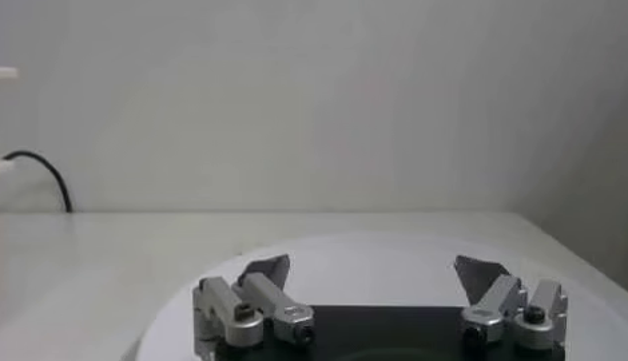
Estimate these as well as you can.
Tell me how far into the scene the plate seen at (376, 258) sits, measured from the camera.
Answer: approx. 42.8 cm
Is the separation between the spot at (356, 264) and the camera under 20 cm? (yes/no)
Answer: no
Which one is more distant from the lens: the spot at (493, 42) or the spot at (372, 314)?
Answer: the spot at (493, 42)
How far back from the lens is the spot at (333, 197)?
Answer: approx. 61.4 cm
